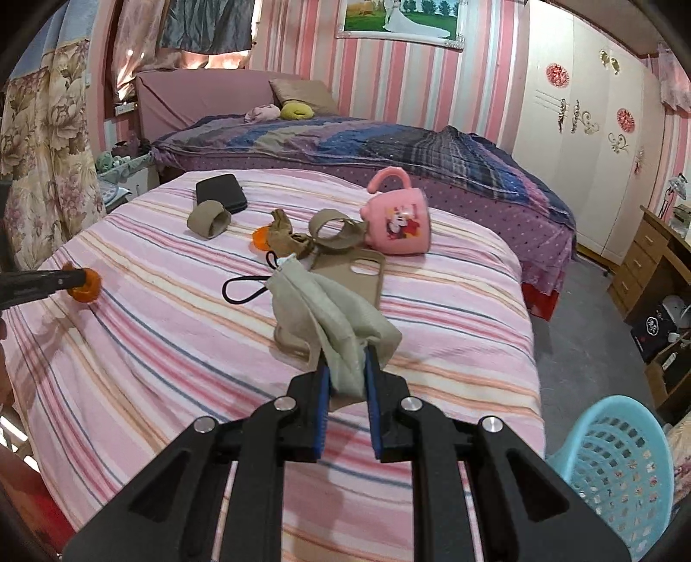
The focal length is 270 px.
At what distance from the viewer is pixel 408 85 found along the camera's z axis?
81.99 inches

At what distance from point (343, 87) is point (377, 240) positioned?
2893mm

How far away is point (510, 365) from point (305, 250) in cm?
23.1

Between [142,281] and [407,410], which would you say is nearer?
[407,410]

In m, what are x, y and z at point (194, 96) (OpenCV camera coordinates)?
(-1.070, -1.318, 1.295)

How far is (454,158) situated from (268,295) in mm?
875

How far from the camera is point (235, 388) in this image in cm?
16.2

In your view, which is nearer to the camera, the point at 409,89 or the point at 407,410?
the point at 407,410

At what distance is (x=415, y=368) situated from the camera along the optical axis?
0.612 ft

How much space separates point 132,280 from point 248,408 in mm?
217

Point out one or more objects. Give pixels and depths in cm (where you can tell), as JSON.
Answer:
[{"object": "pink mug", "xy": [399, 225], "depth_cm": 27.4}, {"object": "tan phone case", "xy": [356, 276], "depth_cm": 26.7}, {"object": "black cord", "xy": [243, 287]}, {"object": "grey cloth pouch", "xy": [328, 311], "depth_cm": 12.2}, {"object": "wooden dresser", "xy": [651, 263]}, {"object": "light blue basket", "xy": [613, 471]}]

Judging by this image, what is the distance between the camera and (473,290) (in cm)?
25.8

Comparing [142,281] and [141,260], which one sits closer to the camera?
[142,281]

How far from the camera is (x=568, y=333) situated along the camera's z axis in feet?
3.04

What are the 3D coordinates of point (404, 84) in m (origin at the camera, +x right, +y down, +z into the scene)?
(0.587, -2.009, 2.085)

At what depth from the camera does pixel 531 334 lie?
231 mm

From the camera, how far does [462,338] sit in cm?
20.5

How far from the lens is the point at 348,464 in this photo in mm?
129
